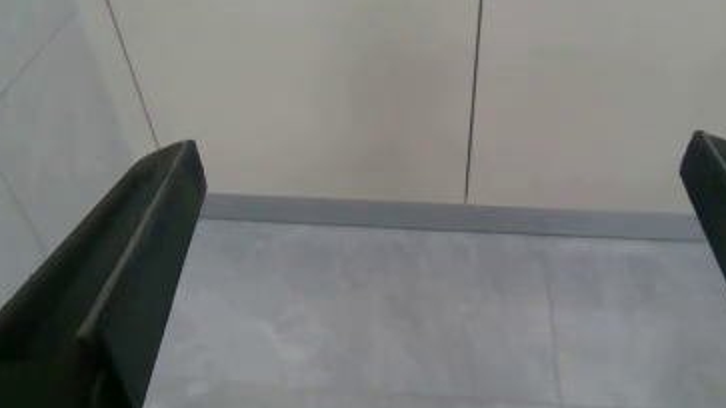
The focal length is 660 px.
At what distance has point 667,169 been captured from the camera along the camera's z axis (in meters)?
0.829

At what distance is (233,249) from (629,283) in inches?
23.69

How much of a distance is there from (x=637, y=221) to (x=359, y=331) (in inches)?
17.82

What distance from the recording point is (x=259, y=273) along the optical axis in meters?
1.005

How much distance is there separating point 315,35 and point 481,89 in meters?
0.205

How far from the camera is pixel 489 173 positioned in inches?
34.36

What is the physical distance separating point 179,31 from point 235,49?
66mm

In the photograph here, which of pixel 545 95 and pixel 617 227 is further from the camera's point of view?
pixel 617 227

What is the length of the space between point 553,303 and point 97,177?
637mm

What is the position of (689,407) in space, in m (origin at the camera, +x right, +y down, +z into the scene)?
(0.417, 0.260, 0.816)

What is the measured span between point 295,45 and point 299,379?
436 mm

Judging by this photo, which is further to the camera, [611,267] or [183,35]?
[611,267]

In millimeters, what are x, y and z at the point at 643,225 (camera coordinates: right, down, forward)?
(430, 32, 978)

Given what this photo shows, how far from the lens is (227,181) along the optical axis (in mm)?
938

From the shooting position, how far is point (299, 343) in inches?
36.22

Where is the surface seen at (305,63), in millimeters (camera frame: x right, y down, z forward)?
(-67, -167, 776)

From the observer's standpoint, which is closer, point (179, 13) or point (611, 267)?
point (179, 13)

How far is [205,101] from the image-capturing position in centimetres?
83.9

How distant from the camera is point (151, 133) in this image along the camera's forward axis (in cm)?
89.0

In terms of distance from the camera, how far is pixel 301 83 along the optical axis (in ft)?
2.622

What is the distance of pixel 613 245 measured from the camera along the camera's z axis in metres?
0.991
